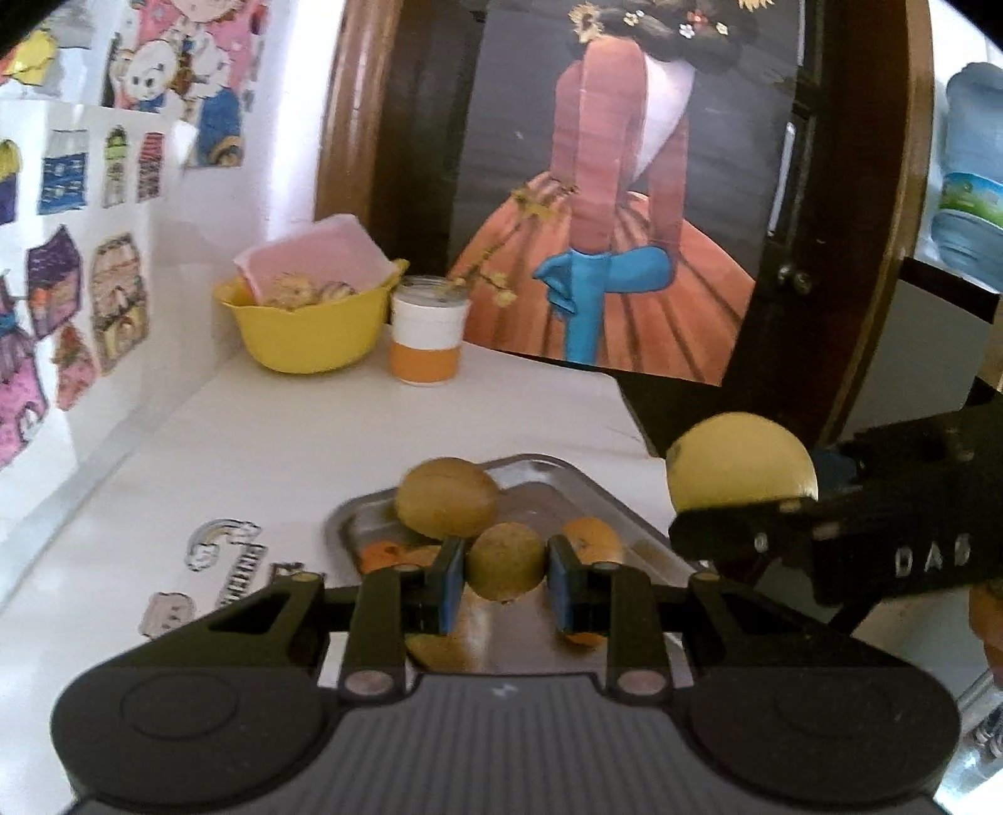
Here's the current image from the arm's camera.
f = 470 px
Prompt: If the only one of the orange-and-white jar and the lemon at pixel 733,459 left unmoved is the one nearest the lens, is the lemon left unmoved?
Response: Yes

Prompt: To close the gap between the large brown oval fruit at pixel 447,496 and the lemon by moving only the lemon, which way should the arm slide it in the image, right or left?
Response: Left

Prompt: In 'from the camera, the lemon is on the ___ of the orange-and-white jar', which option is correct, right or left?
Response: Right

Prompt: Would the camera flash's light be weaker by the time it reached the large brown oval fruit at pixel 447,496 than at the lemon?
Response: Yes

